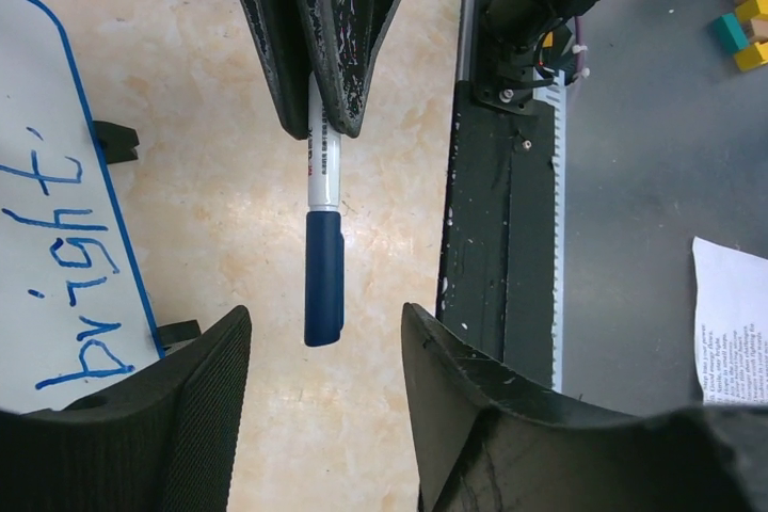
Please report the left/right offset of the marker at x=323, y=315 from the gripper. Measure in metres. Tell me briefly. Close to 0.001 m to the left.
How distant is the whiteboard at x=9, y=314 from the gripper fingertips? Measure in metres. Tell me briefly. Roughly 0.170 m.
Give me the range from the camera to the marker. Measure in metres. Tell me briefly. Looks like 0.144 m.
